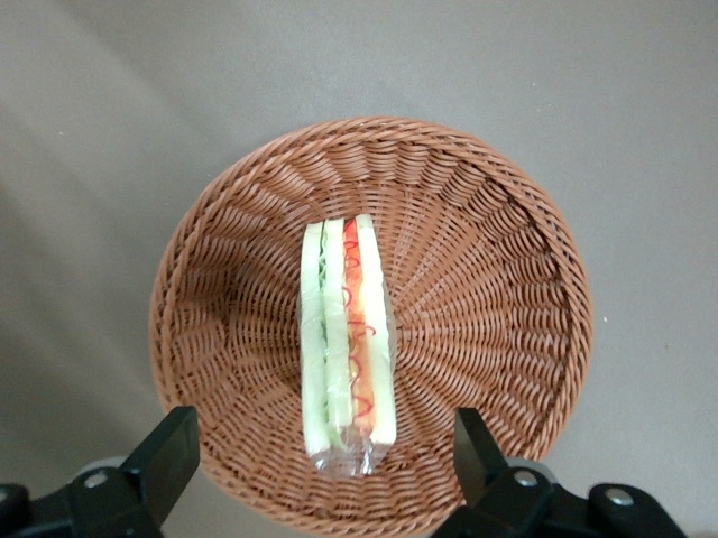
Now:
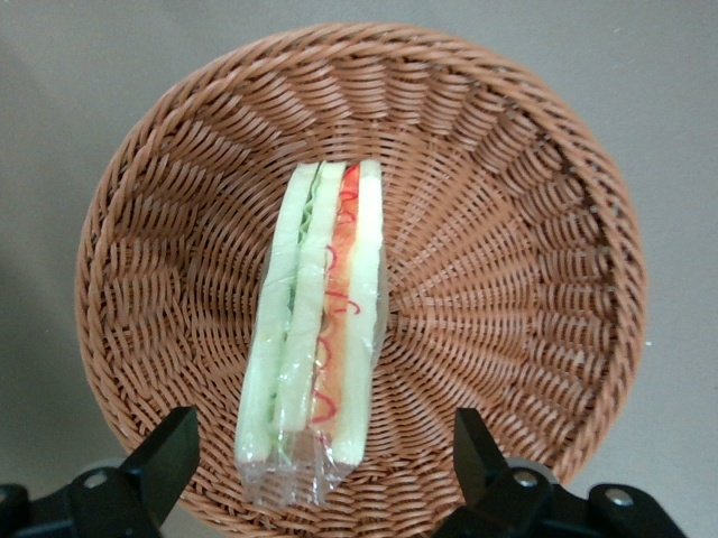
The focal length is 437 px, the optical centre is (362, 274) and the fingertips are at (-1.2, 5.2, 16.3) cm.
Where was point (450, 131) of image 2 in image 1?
[419, 181]
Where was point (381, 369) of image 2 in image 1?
[396, 374]
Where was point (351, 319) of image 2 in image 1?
[371, 339]
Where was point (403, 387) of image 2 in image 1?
[415, 386]
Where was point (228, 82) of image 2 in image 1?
[250, 177]
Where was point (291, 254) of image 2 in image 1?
[317, 298]
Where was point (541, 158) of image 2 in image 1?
[490, 193]
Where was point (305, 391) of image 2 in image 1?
[349, 396]
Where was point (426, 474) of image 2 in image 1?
[445, 454]
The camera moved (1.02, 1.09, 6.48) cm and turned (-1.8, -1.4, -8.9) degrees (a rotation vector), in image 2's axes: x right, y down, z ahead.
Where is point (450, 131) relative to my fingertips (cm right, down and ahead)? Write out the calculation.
Match in image 1: (419, 181)
Lens distortion: small
With the camera's turn undone = (419, 181) rotated by (1.8, 1.4, 8.9) degrees = (445, 177)
Shift in y = 177 - 131 = 46 px
Pixels from centre = 177 - 274 = -97 px
Depth = (focal length · move down - pixels from centre · move ahead) / shift = (437 · 1.09 - (-97) · 6.48) / 46 = (476.33 - (-628.56)) / 46 = 1104.89 / 46 = 24.0 cm
Right of the camera = (x - centre x) · depth / focal length = (450 - 362) · 24.0 / 437 = 4.8 cm
Down from the camera = (y - centre y) · depth / focal length = (131 - 274) · 24.0 / 437 = -7.9 cm
Offset = (right, down, depth) - fingertips = (4.8, -7.9, 24.0) - (-1.2, 5.2, 16.3) = (6.0, -13.1, 7.7) cm
Between the fingers? no
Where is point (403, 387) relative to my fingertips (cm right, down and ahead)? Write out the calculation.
Match in image 1: (415, 386)
Lens distortion: small
With the camera's turn undone = (415, 386) rotated by (1.8, 1.4, 8.9) degrees = (409, 379)
Shift in y = 379 - 387 = -8 px, too small to triangulate
Estimated depth ≈ 27.5 cm
Right of the camera = (x - centre x) · depth / focal length = (403 - 362) · 27.5 / 437 = 2.6 cm
Down from the camera = (y - centre y) · depth / focal length = (387 - 274) · 27.5 / 437 = 7.1 cm
Offset = (right, down, depth) - fingertips = (2.6, 7.1, 27.5) - (-1.2, 5.2, 16.3) = (3.8, 1.9, 11.2) cm
Between the fingers? no
